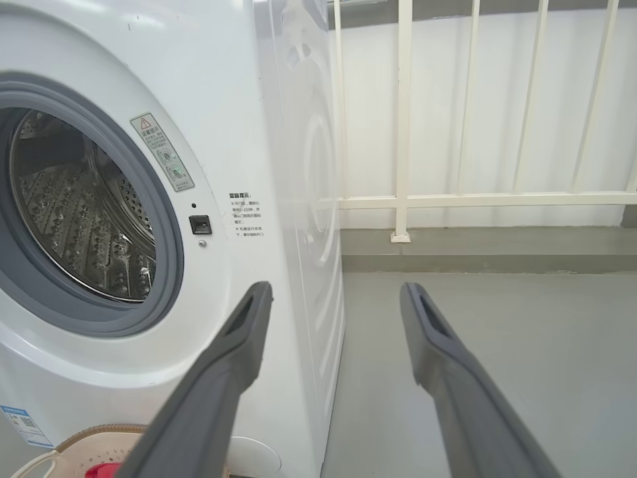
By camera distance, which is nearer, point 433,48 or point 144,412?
point 144,412

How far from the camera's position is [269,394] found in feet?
1.413

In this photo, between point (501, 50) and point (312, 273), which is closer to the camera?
point (312, 273)

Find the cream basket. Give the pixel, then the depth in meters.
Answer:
(94, 445), 0.502 meters

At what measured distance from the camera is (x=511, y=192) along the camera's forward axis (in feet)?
3.922

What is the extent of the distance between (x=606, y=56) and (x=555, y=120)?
0.709 ft

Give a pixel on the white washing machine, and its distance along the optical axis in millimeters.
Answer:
(292,166), 380 millimeters

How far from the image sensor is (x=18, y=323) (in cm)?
49.4

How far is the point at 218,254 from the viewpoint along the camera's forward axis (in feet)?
1.255

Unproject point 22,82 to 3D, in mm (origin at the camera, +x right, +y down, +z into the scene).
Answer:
(-312, -165, 347)

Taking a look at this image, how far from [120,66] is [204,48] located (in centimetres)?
9.3

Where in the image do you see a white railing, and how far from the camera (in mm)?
(531, 198), 1170 mm

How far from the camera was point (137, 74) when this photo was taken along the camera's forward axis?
30.7cm

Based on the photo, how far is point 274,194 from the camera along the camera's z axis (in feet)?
1.078

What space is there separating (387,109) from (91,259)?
3.318 ft

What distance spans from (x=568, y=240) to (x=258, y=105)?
1333mm

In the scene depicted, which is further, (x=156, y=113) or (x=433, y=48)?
(x=433, y=48)

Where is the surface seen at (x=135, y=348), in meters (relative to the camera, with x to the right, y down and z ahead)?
(-0.270, 0.161, 0.469)

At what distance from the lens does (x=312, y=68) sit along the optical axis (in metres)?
0.467

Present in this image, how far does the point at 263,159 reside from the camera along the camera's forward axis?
12.42 inches
